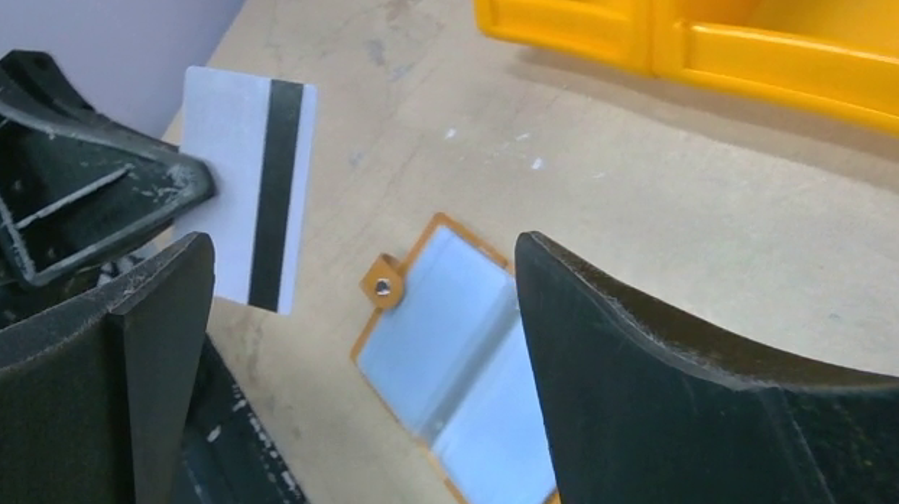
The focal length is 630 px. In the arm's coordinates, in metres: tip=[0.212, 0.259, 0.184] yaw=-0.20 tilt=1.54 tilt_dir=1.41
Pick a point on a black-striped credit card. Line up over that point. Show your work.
Black-striped credit card: at (252, 188)
Going straight down, the gripper lands at: (654, 401)
Gap right in the picture ≈ -0.068 m
Gap up in the picture ≈ 0.056 m
Picture right, in the arm's axes = (cos(yaw), sin(yaw)) = (cos(-0.20), sin(-0.20)) = (0.980, -0.199)
Picture up, in the arm's axes = (-sin(yaw), cos(yaw)) = (0.199, 0.980)
Move = gap right * picture right + gap up * picture up = -0.068 * (0.980, -0.199) + 0.056 * (0.199, 0.980) = (-0.055, 0.068) m
Target = tip + move = (0.212, 0.259) + (-0.055, 0.068) = (0.157, 0.327) m
Length of the move = sqrt((-0.055)^2 + 0.068^2) = 0.087 m
Lined up already (within 0.02 m)? 0.087 >= 0.02, so no
